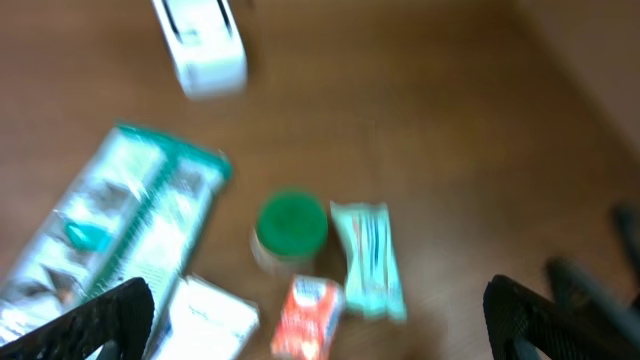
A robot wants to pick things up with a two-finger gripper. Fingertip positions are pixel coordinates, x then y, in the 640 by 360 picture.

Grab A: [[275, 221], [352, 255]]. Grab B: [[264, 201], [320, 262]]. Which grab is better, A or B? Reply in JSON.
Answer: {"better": "B", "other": "finger_hits_object"}

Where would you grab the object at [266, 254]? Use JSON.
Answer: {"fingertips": [[251, 212], [326, 252]]}

